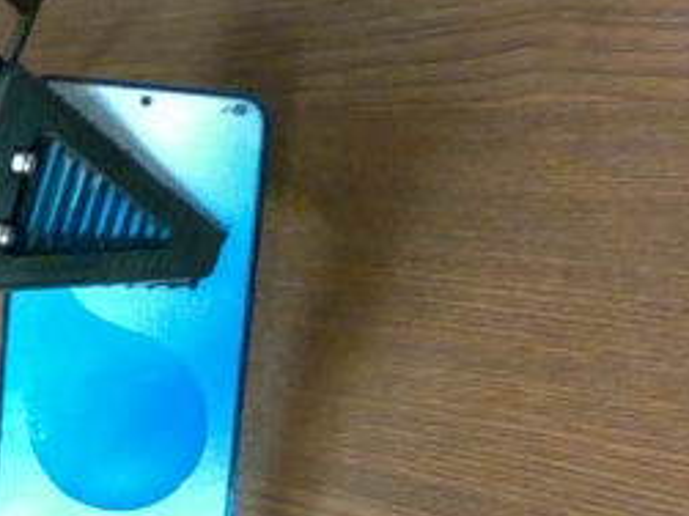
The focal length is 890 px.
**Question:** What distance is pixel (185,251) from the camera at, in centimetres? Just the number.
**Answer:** 25.8

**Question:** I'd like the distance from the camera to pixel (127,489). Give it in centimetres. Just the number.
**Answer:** 26.6

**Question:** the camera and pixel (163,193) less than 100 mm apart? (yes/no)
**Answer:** No.

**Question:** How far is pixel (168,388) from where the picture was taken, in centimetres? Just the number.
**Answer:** 26.7

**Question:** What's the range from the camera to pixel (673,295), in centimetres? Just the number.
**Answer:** 24.6

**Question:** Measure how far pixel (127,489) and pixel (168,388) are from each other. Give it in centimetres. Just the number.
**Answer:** 3.4

